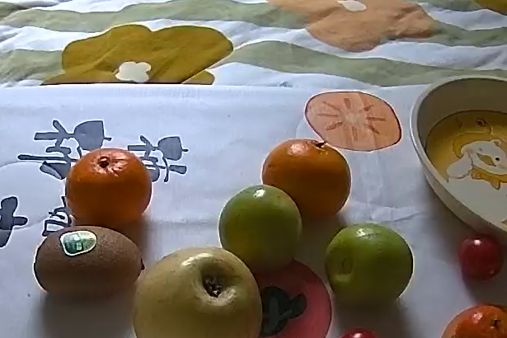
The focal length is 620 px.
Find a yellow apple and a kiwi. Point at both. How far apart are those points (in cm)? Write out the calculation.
Yellow apple: at (196, 312), depth ≈ 31.1 cm
Kiwi: at (87, 261), depth ≈ 36.2 cm
Difference across the image ≈ 6.6 cm
Depth difference = 36.2 - 31.1 = 5.1 cm
Total distance = √(difference across the image² + depth difference²) = √(6.6² + 5.1²) = 8.3 cm
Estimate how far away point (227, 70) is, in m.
0.850
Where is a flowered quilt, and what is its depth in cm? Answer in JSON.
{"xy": [96, 3], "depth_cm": 103.5}
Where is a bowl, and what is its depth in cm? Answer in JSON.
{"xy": [442, 119], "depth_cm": 48.6}
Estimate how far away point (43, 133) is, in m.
0.496
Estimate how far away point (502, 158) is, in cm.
45.5
